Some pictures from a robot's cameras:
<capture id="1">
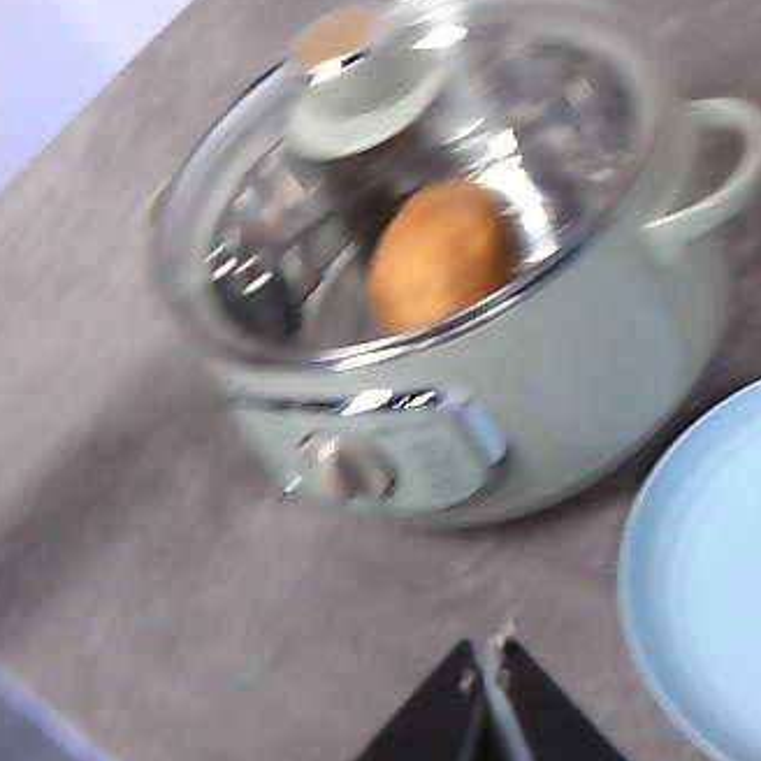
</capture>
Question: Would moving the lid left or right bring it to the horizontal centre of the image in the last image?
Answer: left

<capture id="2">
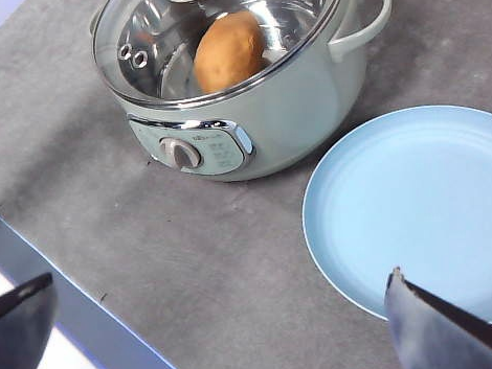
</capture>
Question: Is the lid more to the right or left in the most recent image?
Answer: left

